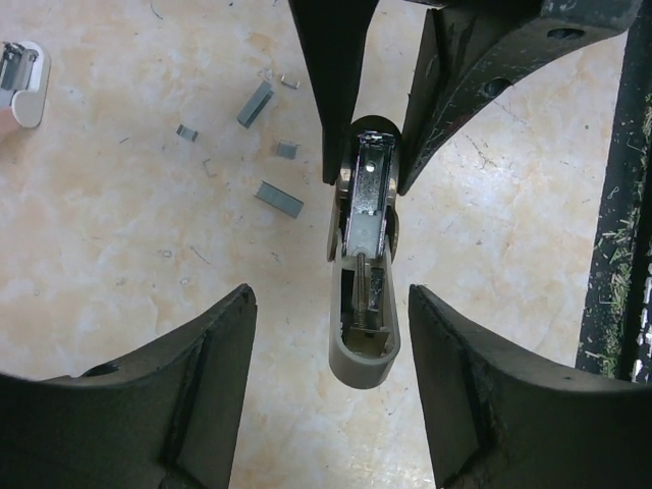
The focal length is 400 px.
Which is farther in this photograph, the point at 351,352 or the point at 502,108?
the point at 502,108

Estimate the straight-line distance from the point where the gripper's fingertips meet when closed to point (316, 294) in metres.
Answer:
0.142

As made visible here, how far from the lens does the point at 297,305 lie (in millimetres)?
289

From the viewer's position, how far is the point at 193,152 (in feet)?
0.971

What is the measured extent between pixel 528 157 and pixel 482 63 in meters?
0.216

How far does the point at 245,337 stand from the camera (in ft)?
0.416

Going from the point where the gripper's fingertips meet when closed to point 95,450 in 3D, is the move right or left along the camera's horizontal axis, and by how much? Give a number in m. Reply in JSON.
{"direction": "left", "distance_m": 0.034}

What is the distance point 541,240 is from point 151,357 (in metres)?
0.288

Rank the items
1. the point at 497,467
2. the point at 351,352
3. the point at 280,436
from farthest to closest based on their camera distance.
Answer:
the point at 280,436, the point at 351,352, the point at 497,467

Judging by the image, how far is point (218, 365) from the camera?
0.325 ft

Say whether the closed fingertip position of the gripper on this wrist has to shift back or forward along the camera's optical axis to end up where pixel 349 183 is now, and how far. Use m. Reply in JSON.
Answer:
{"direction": "forward", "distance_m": 0.022}

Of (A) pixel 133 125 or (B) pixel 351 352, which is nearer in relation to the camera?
(B) pixel 351 352

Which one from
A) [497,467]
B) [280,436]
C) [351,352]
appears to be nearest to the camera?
[497,467]

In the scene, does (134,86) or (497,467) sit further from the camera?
(134,86)

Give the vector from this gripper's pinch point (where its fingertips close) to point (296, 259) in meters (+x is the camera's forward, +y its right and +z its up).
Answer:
(0.142, -0.026, 0.009)

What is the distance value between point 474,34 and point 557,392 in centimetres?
10.2

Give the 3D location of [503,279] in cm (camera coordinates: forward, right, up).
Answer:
(29.2, 12.7, -2.5)

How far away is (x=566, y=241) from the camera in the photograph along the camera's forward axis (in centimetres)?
29.4

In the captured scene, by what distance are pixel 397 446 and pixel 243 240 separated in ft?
0.607

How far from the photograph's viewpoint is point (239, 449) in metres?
0.282

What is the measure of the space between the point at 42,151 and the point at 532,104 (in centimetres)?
37.2

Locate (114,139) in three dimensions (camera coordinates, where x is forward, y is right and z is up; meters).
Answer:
(0.296, -0.163, 0.080)

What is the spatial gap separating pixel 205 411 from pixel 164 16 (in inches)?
12.51

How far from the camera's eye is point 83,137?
0.296m

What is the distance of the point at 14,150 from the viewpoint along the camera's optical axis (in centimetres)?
29.5

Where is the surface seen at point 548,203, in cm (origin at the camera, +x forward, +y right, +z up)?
(29.5, 16.3, 3.1)

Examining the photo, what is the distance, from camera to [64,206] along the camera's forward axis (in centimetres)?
29.3
